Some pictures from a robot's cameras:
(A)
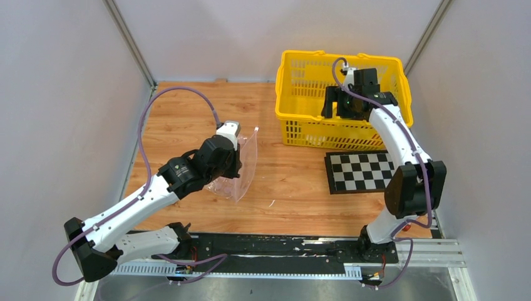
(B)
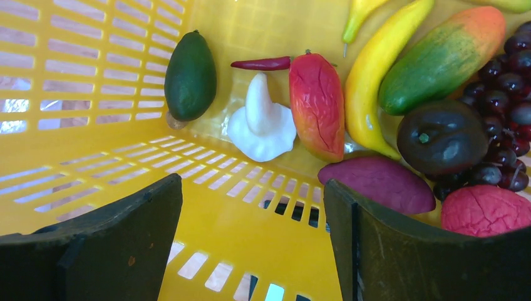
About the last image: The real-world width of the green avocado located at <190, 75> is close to 5 cm.
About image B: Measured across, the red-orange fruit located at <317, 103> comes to 5 cm.
